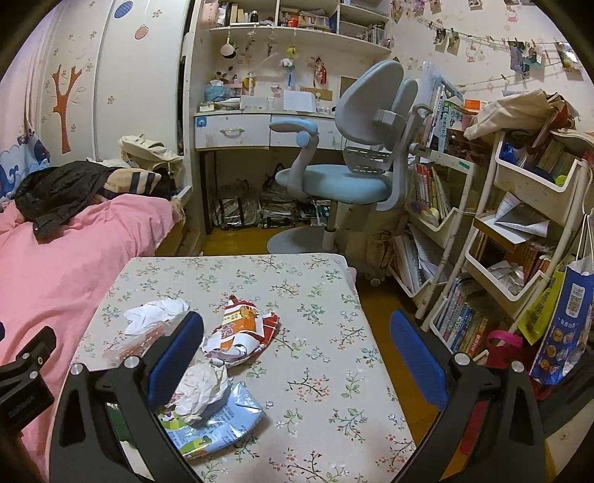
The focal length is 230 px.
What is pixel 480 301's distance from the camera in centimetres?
63.0

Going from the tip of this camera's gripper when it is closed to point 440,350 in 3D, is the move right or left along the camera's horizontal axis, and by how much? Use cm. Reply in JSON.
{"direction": "right", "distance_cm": 5.3}

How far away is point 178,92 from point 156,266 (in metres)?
0.988

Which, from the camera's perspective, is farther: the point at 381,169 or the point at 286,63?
the point at 286,63

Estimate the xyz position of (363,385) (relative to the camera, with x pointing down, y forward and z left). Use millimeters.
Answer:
(180, 257, -89)

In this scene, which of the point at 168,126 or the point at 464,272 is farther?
the point at 168,126

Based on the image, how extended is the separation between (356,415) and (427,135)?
0.923 m

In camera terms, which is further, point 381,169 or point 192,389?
point 381,169

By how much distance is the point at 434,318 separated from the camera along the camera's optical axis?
72.9 cm

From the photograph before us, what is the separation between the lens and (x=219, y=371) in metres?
0.212

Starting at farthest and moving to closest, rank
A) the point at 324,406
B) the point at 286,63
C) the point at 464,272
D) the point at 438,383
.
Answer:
the point at 286,63 → the point at 464,272 → the point at 324,406 → the point at 438,383

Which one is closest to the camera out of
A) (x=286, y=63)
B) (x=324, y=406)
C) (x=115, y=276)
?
(x=324, y=406)

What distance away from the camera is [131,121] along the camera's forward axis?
0.846m

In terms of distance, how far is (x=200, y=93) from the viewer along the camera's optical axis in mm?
985

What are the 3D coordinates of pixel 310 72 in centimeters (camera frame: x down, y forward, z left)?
(-131.8, 132.6, -10.1)

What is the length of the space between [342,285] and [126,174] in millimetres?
824

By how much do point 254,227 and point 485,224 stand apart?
1.374 meters

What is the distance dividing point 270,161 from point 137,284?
1456 mm

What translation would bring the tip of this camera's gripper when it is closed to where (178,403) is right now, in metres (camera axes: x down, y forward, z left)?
(0.119, 0.041, 0.121)

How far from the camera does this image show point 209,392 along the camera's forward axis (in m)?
0.182

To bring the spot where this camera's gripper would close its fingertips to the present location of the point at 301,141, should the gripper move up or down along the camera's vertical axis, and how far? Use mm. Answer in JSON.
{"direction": "up", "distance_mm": 340}

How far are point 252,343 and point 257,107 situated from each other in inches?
47.01

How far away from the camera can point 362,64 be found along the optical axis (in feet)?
4.322

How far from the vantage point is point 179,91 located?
2.821 ft

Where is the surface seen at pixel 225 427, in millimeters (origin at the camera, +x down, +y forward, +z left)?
(182, 173, 72)

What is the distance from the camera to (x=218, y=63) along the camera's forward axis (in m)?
1.164

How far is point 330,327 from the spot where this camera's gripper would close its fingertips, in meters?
0.242
